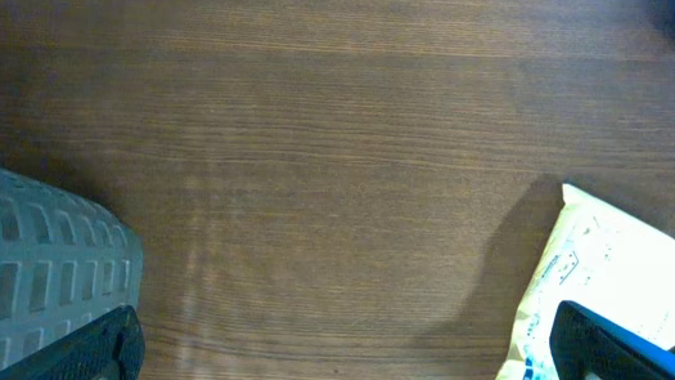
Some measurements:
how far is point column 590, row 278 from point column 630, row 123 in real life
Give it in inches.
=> about 6.3 inches
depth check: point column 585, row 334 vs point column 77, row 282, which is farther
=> point column 77, row 282
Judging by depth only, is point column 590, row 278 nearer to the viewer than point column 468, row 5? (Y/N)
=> Y
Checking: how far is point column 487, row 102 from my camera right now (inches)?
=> about 14.6 inches
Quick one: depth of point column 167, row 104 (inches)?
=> about 15.2 inches
